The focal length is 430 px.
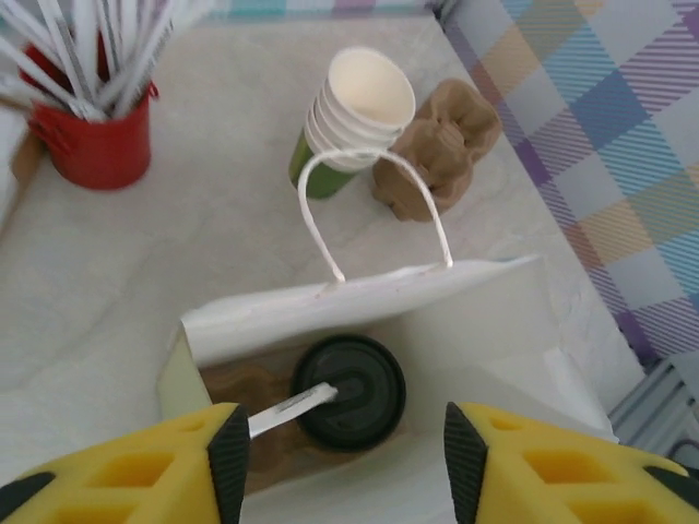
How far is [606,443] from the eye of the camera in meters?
0.069

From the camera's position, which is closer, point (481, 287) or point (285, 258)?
point (481, 287)

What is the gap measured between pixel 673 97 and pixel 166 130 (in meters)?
0.672

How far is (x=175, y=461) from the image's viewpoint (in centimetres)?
6.6

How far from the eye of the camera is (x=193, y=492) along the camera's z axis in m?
0.062

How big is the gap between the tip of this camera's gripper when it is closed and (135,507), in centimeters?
4.7

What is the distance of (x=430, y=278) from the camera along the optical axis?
0.245 meters

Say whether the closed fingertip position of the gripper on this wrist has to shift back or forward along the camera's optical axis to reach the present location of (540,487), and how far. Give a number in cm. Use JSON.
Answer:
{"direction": "back", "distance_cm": 3.5}

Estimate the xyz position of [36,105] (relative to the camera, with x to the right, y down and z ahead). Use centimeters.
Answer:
(-23.7, -12.2, 32.8)

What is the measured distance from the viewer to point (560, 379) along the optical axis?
24.8cm

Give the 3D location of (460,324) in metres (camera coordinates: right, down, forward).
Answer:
(0.087, 0.046, 0.318)

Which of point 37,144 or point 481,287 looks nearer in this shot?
point 481,287

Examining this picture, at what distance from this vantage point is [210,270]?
1.458 feet

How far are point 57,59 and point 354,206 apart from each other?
1.090ft

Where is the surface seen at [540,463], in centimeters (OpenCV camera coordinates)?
(3.2, 3.3, 6.9)

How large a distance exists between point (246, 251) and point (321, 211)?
11.0 cm

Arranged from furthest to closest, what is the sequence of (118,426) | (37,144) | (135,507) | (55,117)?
(37,144) > (118,426) > (55,117) > (135,507)

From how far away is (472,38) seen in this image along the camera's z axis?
80.1 cm

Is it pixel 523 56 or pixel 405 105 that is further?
pixel 523 56

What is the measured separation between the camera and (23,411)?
1.125ft

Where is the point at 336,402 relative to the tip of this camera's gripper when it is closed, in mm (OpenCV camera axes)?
(-5, 66, 219)

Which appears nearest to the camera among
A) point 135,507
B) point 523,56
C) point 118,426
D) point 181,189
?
point 135,507

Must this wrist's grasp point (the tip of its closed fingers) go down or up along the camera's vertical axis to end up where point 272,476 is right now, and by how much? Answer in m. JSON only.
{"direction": "down", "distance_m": 0.145}

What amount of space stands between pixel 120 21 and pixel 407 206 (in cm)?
33.2

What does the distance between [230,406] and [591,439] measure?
66 mm

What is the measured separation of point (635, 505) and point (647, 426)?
73.4 cm

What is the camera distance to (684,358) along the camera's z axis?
68.5cm
